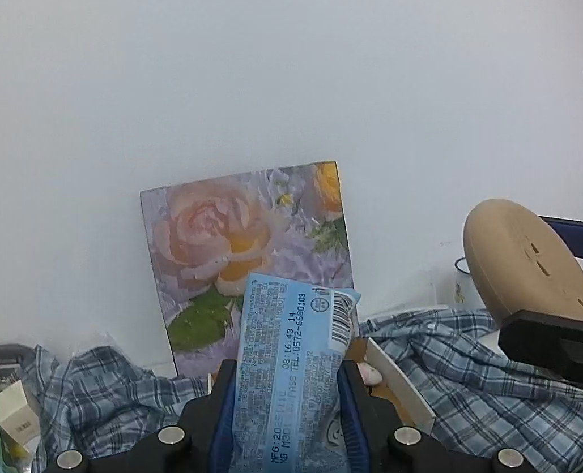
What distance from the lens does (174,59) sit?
1.514ft

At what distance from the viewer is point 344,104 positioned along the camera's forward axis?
544mm

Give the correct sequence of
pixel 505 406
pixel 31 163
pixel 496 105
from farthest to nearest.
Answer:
pixel 496 105
pixel 31 163
pixel 505 406

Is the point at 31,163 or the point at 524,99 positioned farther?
the point at 524,99

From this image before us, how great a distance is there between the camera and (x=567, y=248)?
130mm

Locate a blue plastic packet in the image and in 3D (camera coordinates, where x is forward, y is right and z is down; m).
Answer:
(289, 396), at (0.093, -0.001, 0.046)

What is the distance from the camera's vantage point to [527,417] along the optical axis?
324 mm

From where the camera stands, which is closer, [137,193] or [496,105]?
[137,193]

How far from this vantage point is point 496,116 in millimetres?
632

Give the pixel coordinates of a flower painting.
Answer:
(244, 270)

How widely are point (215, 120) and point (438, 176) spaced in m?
0.416

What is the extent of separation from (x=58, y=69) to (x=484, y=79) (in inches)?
31.15

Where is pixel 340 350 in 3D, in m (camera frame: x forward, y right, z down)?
(0.103, 0.015, 0.035)

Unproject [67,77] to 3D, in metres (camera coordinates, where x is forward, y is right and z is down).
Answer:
(0.418, -0.342, -0.260)

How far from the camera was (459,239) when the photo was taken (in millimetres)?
668

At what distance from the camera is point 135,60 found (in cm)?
44.5

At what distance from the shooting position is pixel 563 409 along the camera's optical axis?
312 mm

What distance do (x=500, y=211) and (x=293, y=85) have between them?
46.4 centimetres

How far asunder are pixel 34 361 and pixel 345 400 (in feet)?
1.824

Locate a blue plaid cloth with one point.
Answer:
[486, 407]
